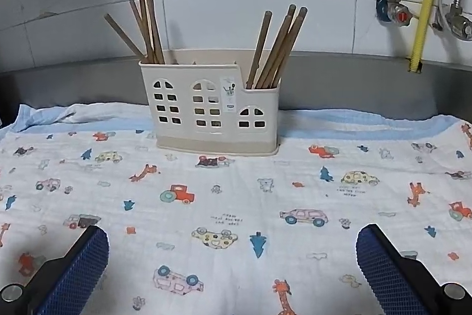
Measure the width of the cream plastic utensil caddy at (201, 105) from the image. Measure in cm. Leave out the unit.
19.0
